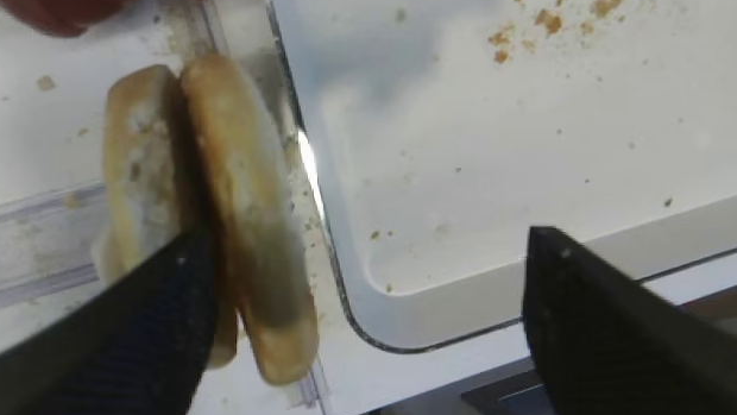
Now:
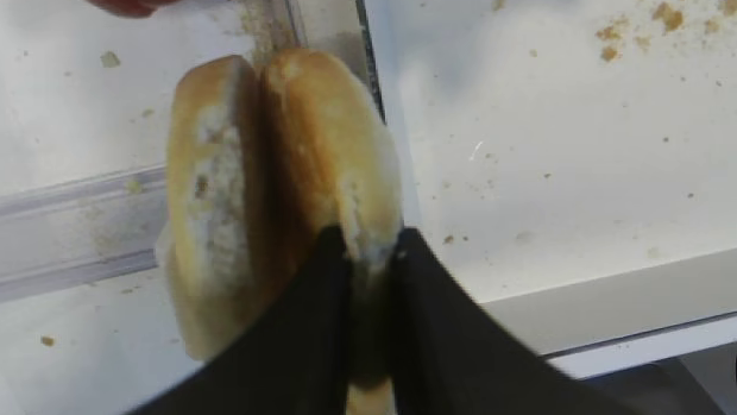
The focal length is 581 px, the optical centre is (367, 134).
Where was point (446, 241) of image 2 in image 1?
[372, 237]
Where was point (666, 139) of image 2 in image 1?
[558, 132]
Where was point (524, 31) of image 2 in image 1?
[426, 39]
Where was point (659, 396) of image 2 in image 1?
hidden
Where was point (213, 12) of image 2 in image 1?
[142, 34]
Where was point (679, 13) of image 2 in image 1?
[557, 18]
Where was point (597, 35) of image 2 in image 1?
[489, 40]
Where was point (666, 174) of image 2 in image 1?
[563, 161]
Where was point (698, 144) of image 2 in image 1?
[588, 133]
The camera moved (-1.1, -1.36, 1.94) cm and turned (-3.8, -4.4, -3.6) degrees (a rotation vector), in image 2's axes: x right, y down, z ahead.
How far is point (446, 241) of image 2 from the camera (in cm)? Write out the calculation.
In image 1: (372, 237)
Lens distortion: small
Corrected for the turn = (372, 237) rotated by (3.8, 4.4, 3.6) degrees = (411, 199)
Shift in y = 199 - 241 = -42 px
Pixels from centre = 199 - 134 = 65 px
Depth = (focal length * move down - pixels from centre * move ahead) / shift = (581 * (-1.36) - 65 * 1.94) / (-42) = (-790.16 - 126.1) / (-42) = -916.26 / (-42) = 21.8 cm
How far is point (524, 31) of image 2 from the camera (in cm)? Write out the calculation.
In image 1: (426, 39)
Lens distortion: small
Corrected for the turn = (426, 39) rotated by (3.8, 4.4, 3.6) degrees = (480, 3)
Shift in x = 480 - 524 = -44 px
Pixels from centre = 480 - 367 = 113 px
Depth = (focal length * move right - pixels from centre * move ahead) / shift = (581 * (-1.1) - 113 * 1.94) / (-44) = (-639.1 - 219.22) / (-44) = -858.32 / (-44) = 19.5 cm
